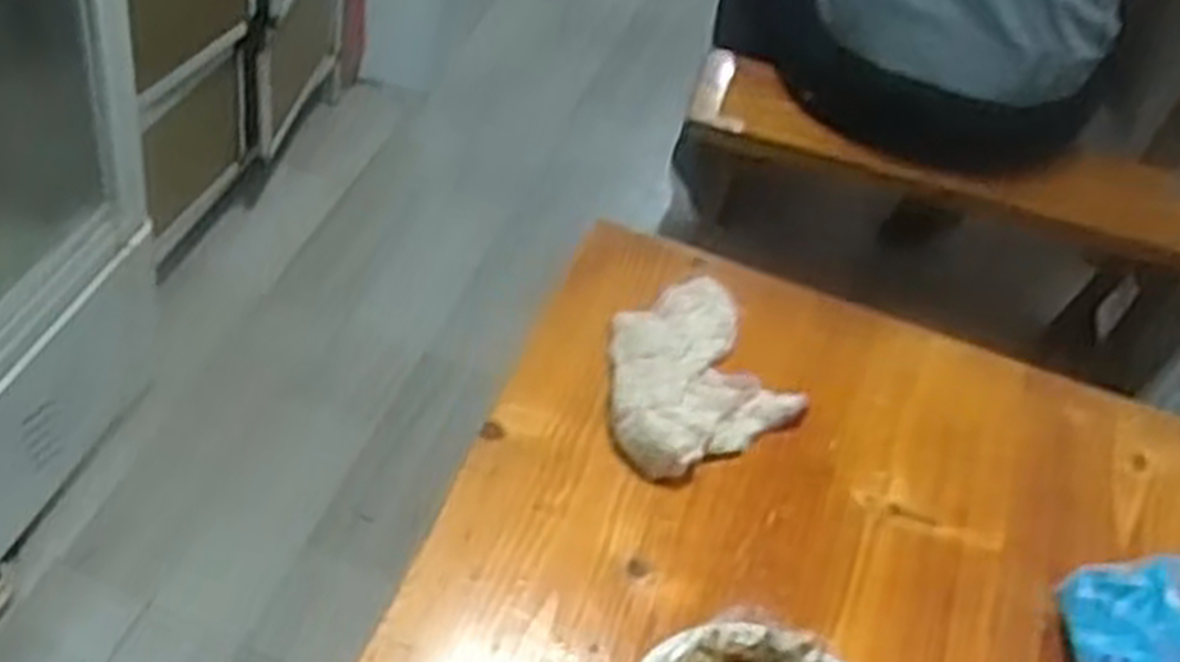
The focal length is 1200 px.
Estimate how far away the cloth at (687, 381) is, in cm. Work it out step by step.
Endpoints: (644, 477), (793, 391)
True size ≈ 14.1 cm
Size in the image = √((793 − 644)² + (477 − 391)²) = 172 px
Distance = focal length × true size ÷ size in the image = 1200 × 14.1 ÷ 172 = 98.4 cm
